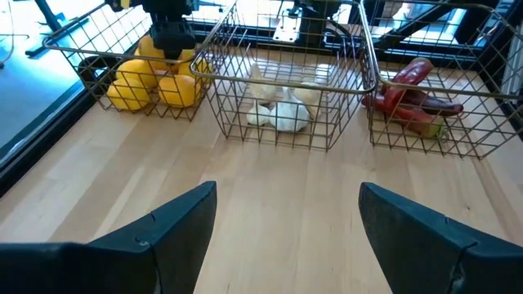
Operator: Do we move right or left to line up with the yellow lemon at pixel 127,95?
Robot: Left
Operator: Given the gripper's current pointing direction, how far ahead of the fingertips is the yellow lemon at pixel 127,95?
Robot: 32.7 cm
